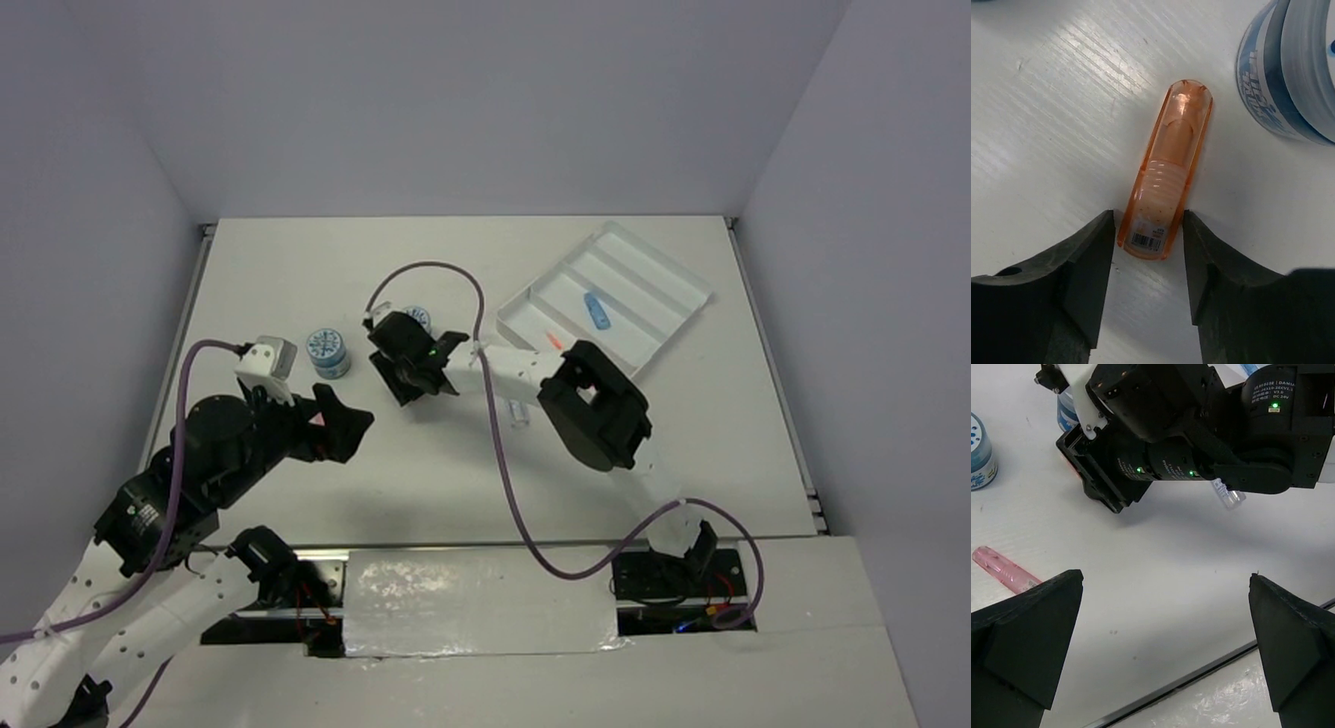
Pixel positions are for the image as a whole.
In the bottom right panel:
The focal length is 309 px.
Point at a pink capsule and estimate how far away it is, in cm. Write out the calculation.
Position in the image: (1002, 576)
Edges: (999, 580), (1011, 561)
Apparent size = √((1011 - 999)² + (580 - 561)²) = 22 px
Actual size ≈ 2.4 cm
Depth = focal length · actual size / apparent size = 309 · 2.4 / 22 = 33.7 cm
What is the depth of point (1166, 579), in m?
0.411
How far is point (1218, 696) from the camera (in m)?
0.390
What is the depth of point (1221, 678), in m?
0.397
